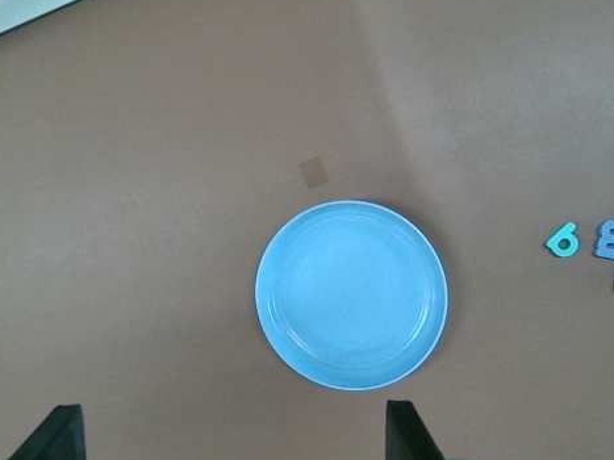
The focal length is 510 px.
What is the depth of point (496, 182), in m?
0.51
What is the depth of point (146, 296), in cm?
60.6
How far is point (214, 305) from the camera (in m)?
0.58
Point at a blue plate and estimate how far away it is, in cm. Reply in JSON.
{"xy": [351, 283], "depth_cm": 54.4}
